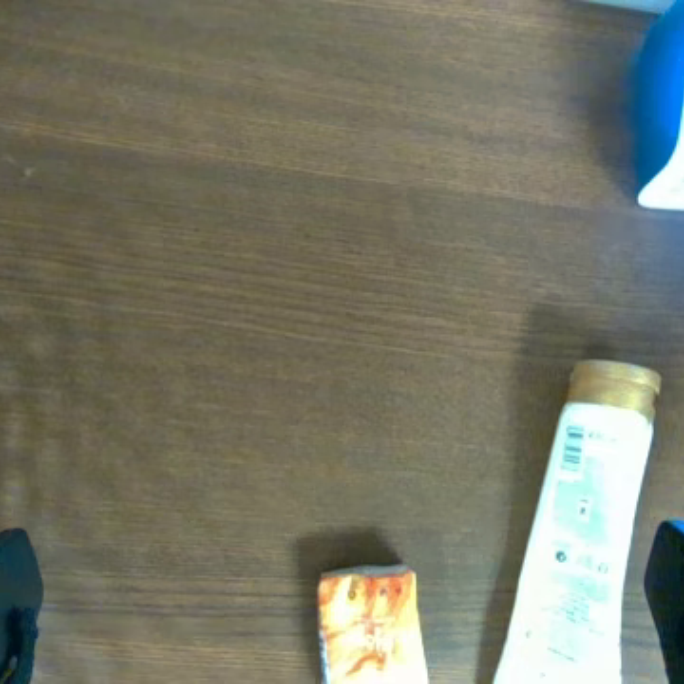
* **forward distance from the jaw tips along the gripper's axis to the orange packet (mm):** 150
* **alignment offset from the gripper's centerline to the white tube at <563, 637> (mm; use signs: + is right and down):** [119, 222]
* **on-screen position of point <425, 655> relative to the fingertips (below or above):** below
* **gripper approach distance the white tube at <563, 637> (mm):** 162
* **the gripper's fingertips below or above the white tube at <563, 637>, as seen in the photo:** above
